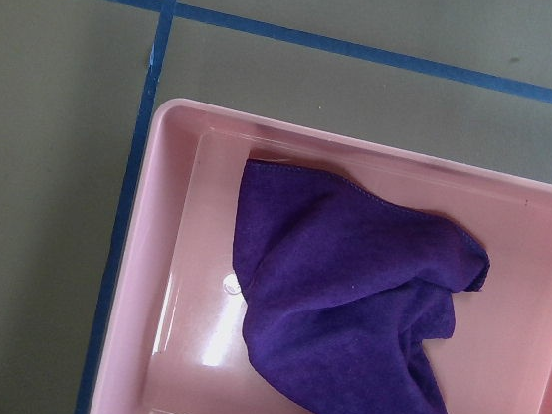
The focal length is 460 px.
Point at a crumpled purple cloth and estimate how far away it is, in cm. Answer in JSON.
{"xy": [344, 280], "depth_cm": 30.8}
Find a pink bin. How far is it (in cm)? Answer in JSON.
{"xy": [184, 240], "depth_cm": 35.3}
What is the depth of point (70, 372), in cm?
36.5
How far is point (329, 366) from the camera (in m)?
0.319
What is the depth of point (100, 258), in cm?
35.9
